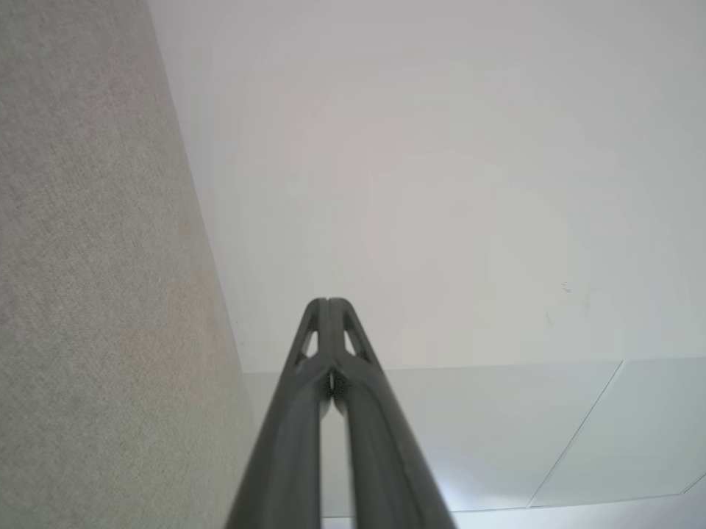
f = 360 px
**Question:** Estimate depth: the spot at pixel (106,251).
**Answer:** The spot at pixel (106,251) has a depth from the camera of 20.1 cm.

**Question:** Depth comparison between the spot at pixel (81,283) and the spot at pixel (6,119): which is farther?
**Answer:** Seen from the camera, of the spot at pixel (81,283) and the spot at pixel (6,119) the further one is the spot at pixel (81,283).

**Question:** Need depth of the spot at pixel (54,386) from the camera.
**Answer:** The depth at the spot at pixel (54,386) is 16.4 cm.

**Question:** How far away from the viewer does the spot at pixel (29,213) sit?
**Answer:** The z-distance from the camera to the spot at pixel (29,213) is 14.9 cm.

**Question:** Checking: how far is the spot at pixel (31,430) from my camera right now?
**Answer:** The camera is separated from the spot at pixel (31,430) by 15.1 cm.

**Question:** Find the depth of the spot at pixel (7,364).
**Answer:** Along the camera's viewing axis, the spot at pixel (7,364) is 13.9 cm out.

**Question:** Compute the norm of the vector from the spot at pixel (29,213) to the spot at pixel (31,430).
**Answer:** distance from the spot at pixel (29,213) to the spot at pixel (31,430) is roughly 10.1 cm

